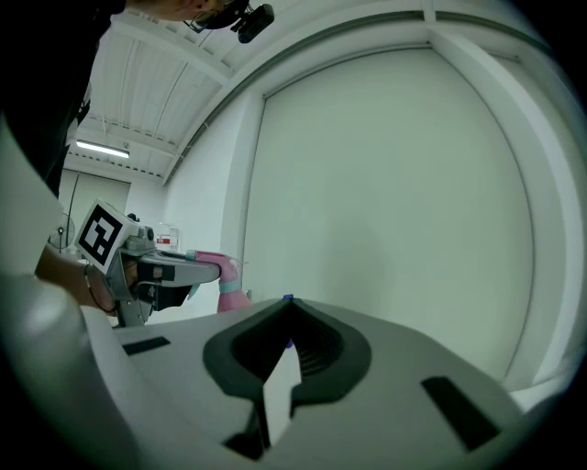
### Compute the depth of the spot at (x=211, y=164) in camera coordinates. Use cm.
103.5cm or so.

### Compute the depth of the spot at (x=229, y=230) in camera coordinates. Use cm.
81.4cm or so.

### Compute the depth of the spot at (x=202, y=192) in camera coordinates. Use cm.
105.3cm or so.

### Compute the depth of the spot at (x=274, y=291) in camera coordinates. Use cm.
70.0cm or so.

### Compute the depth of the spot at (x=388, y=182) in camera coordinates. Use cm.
47.2cm or so.

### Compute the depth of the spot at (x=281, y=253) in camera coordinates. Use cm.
71.0cm or so.

